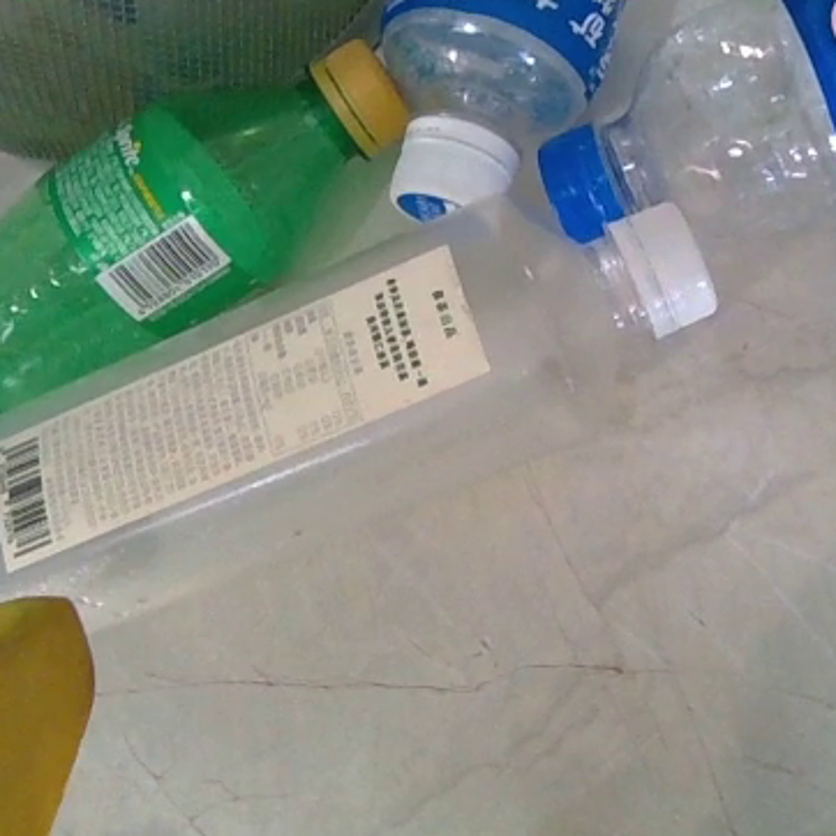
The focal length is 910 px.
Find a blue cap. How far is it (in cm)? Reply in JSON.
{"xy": [585, 195], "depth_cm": 23.2}
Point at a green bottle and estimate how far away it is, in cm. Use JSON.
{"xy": [185, 211], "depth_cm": 23.4}
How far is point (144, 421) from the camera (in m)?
0.21
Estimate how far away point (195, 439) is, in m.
0.21
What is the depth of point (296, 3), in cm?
26.7
